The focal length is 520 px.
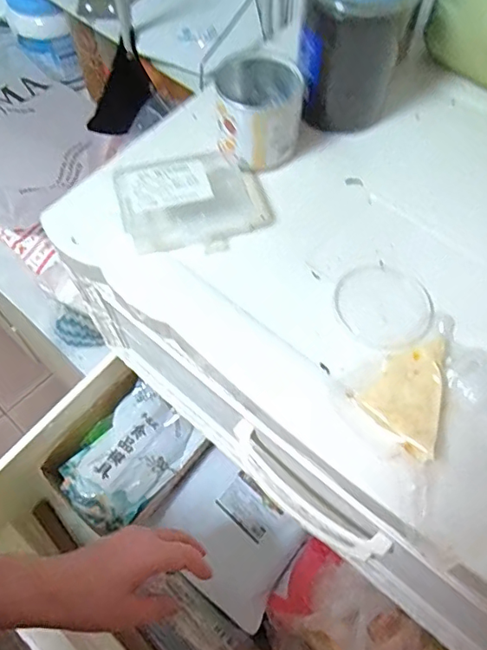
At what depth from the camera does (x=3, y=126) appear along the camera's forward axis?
2.499ft

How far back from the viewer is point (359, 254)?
0.398 m

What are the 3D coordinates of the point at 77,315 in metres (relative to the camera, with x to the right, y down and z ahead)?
(-0.226, -0.012, 0.702)

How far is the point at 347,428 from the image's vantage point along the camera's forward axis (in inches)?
12.93

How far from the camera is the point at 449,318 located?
0.367 meters

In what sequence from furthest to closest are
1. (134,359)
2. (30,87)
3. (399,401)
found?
(30,87), (134,359), (399,401)

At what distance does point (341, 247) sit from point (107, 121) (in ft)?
1.454

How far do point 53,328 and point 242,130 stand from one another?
1.468ft

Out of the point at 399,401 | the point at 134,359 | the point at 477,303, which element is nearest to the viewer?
the point at 399,401

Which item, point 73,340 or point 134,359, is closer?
point 134,359

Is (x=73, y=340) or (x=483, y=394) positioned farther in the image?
(x=73, y=340)

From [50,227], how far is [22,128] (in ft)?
1.643

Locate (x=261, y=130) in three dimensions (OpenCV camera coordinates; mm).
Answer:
(14, -151, 400)

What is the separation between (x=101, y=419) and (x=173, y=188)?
372 mm

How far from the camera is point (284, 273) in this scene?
1.276ft

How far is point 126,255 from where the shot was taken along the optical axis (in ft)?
1.273

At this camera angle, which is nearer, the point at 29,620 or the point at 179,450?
the point at 29,620

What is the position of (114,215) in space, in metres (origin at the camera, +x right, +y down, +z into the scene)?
(-0.098, -0.083, 0.392)

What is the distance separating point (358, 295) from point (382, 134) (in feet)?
0.557

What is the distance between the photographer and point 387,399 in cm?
32.1

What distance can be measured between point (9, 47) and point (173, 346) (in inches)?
30.30

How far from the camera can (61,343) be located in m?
0.719

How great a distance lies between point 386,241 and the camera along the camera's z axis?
0.403 m
